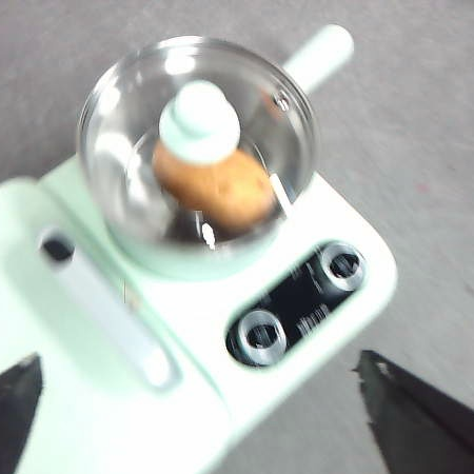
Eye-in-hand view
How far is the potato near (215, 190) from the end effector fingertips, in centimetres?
roughly 20.4 cm
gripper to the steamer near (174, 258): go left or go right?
It's left for the steamer near (174, 258).
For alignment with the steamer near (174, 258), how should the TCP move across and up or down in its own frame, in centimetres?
Go 1.9 cm left and 4.0 cm down.
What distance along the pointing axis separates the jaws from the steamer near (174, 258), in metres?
0.183 m along the approach axis.
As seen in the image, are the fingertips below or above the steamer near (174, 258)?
The fingertips appear below the steamer near (174, 258) in the image.
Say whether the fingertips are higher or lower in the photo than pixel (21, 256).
In the photo, the fingertips appear lower than pixel (21, 256).
